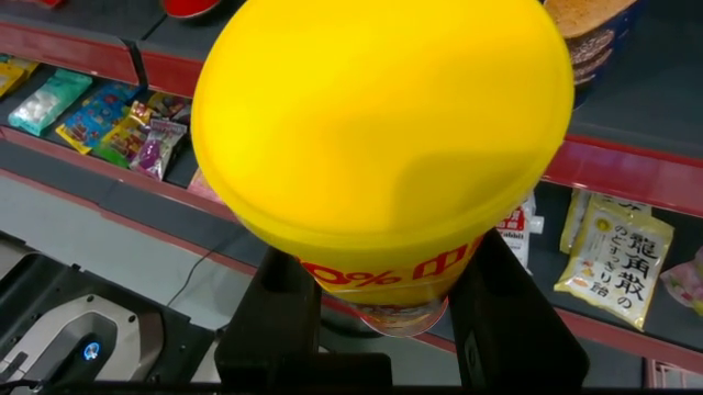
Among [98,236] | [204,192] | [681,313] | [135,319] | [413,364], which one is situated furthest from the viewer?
[98,236]

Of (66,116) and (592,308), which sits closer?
(592,308)

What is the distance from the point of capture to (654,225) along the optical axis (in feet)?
1.970

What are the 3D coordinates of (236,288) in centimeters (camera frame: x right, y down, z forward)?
(-37.2, 29.1, 119.5)

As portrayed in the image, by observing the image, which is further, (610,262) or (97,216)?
(97,216)

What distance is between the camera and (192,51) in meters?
0.354

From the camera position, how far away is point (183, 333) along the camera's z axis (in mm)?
369

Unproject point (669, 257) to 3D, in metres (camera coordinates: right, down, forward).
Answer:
(0.526, 0.093, 0.588)

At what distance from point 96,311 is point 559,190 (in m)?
0.733

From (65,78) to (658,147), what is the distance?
49.79 inches

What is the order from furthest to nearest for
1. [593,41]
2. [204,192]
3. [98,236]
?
[98,236] > [204,192] > [593,41]

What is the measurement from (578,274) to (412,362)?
23.30 inches

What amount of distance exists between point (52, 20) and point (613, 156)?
58.9 centimetres

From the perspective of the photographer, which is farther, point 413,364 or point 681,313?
point 413,364

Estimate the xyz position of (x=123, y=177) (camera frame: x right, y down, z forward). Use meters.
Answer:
(-0.543, -0.056, 0.866)

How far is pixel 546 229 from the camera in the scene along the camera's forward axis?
0.641 metres

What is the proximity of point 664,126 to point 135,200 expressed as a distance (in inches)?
56.17

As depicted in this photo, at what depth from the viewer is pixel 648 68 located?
268 mm

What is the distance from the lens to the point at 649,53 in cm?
27.5

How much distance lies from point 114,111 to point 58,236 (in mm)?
727

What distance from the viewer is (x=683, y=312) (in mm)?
562

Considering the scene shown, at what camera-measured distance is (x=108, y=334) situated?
0.367 metres

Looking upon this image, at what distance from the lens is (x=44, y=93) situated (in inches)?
37.80
